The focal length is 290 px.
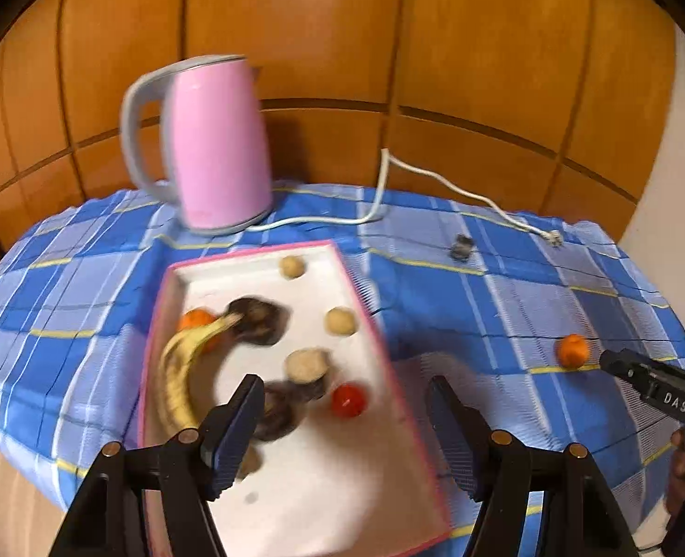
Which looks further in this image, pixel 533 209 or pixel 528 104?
pixel 533 209

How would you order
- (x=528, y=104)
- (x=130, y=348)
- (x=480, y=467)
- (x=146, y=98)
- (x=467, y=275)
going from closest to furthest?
(x=480, y=467)
(x=130, y=348)
(x=146, y=98)
(x=467, y=275)
(x=528, y=104)

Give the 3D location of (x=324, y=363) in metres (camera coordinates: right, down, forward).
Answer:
(-0.014, 0.064, 0.208)

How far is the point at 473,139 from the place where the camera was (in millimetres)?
460

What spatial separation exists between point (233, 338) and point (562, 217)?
0.738 meters

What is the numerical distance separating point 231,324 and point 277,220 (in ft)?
0.778

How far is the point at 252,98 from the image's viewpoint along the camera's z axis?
299 mm

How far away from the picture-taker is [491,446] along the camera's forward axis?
0.212 feet

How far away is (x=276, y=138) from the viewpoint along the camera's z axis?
47.4 cm

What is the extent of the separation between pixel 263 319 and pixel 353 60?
438 mm

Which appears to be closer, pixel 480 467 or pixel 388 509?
pixel 480 467

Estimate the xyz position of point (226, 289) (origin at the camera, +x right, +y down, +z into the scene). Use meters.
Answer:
(-0.126, 0.010, 0.294)

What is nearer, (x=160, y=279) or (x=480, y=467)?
(x=480, y=467)

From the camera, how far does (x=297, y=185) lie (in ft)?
1.590

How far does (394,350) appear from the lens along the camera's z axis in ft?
0.813

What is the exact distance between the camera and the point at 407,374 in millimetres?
231

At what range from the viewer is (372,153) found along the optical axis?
496 mm

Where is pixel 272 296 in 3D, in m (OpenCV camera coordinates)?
(-0.072, 0.019, 0.290)

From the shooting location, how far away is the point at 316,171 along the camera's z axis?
519mm

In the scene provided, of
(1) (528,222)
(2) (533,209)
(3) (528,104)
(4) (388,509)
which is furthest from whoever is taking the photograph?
(2) (533,209)

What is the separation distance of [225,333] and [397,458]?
185 mm

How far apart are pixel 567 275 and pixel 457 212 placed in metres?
0.235

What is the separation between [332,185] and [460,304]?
32.4 centimetres
